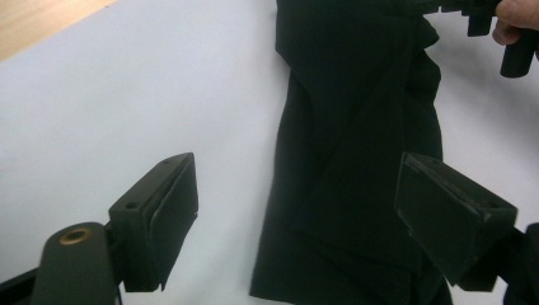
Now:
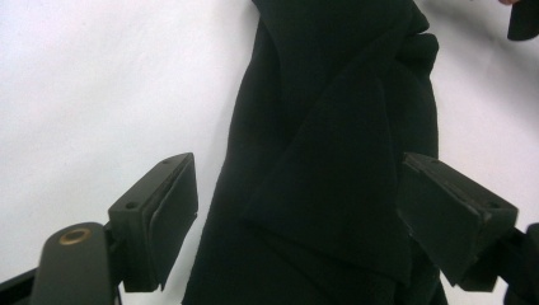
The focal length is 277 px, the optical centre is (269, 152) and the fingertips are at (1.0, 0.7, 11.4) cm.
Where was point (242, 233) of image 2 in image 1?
[292, 242]
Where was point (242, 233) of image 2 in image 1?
[292, 242]
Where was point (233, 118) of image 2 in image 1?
[276, 149]
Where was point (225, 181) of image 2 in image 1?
[272, 198]
